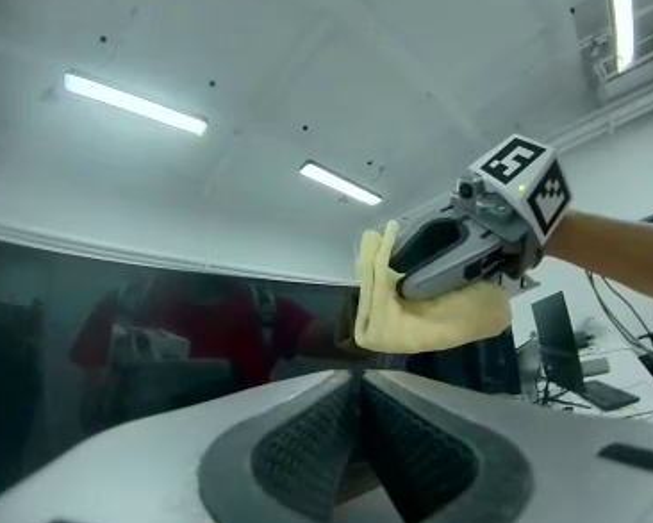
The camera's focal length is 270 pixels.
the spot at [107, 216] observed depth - 2648 millimetres
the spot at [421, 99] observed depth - 2500 millimetres
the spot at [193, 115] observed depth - 1918 millimetres
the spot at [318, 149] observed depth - 3178 millimetres
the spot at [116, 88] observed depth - 1529 millimetres
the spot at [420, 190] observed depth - 4006 millimetres
